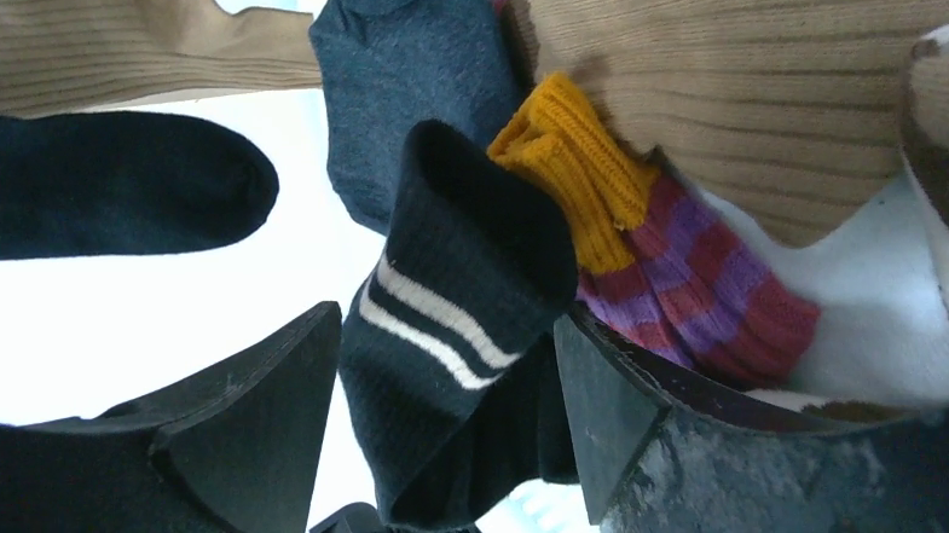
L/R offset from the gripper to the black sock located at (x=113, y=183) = left: 17 centimetres
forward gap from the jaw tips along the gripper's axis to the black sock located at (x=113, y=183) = 12 centimetres
